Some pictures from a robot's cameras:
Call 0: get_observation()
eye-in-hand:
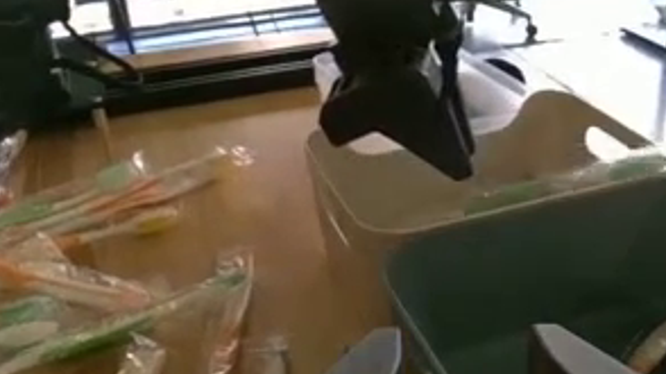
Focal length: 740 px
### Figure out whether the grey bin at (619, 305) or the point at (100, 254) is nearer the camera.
The grey bin at (619, 305).

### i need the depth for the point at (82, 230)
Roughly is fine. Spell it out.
Fifty-three centimetres.

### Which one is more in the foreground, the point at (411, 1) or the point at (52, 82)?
The point at (411, 1).

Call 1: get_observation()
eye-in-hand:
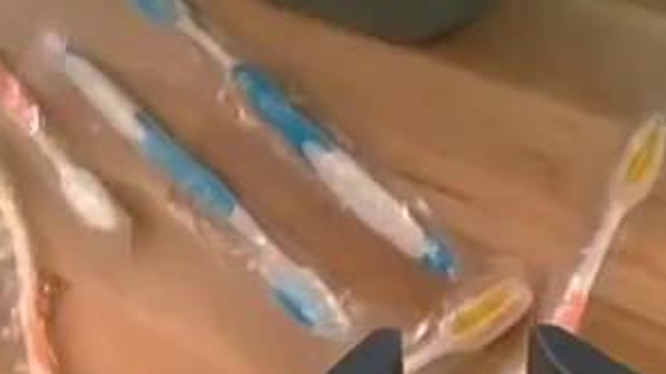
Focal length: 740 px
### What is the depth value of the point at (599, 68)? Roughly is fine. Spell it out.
Twenty-five centimetres.

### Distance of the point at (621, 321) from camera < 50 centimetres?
Yes.

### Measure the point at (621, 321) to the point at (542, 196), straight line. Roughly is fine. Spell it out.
Five centimetres.

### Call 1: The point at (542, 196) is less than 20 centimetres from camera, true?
No.

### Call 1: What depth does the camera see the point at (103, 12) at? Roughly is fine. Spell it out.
Thirty-three centimetres.

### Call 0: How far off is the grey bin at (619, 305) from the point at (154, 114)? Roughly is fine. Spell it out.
Forty-eight centimetres.

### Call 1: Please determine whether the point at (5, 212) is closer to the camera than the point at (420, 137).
No.

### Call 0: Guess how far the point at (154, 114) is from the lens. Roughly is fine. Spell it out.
Seventy-two centimetres.

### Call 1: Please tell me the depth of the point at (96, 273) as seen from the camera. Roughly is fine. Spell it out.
Twenty-nine centimetres.

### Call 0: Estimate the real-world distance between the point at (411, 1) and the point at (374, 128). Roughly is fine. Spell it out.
Eight centimetres.

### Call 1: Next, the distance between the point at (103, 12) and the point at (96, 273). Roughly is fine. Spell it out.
Twelve centimetres.

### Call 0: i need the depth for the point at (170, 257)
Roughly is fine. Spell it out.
Fifty centimetres.

